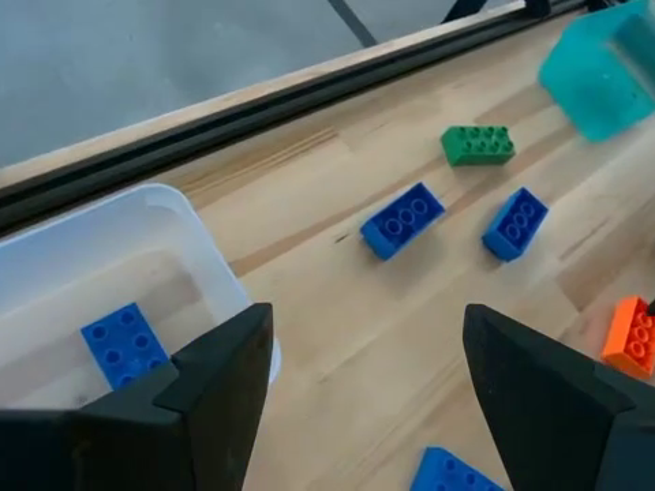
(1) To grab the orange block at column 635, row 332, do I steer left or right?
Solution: right
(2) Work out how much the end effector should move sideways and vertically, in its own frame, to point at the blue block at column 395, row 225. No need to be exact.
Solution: right 3 centimetres, down 4 centimetres
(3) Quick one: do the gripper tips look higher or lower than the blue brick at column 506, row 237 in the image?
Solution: lower
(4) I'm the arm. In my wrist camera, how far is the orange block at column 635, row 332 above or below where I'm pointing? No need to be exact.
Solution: down 14 centimetres
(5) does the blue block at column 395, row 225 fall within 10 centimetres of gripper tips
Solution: no
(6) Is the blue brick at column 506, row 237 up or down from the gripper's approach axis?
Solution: down
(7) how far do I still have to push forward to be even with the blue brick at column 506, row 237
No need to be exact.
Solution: roughly 26 centimetres
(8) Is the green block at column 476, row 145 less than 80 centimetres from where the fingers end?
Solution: yes
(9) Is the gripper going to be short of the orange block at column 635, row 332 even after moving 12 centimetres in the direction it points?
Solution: yes
